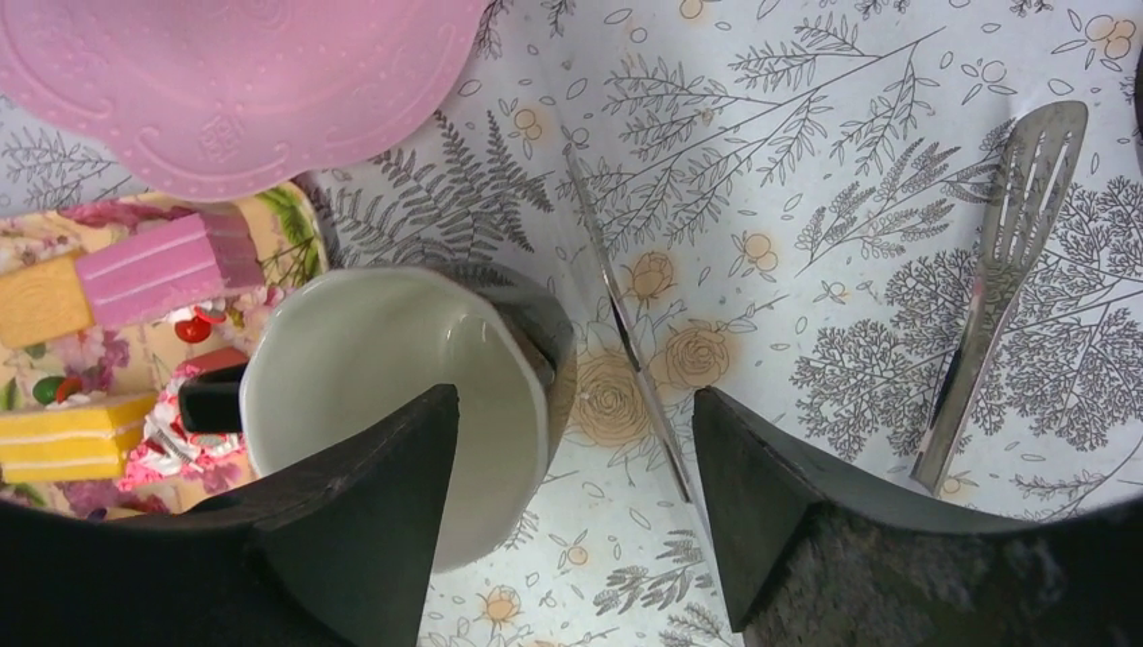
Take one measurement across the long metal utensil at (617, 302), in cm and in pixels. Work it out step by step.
Real size ≈ 15.9 cm
Endpoints: (566, 157), (689, 502)
Apparent size = √((689 - 566)² + (502 - 157)²) = 366 px
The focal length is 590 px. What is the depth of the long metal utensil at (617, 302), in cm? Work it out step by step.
Depth = focal length · real size / apparent size = 590 · 15.9 / 366 = 25.6 cm
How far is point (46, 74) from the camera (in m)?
0.250
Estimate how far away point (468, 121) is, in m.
0.245
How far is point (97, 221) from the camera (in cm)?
26.5
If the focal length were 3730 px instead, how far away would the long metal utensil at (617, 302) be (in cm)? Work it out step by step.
Depth = focal length · real size / apparent size = 3730 · 15.9 / 366 = 162.0 cm
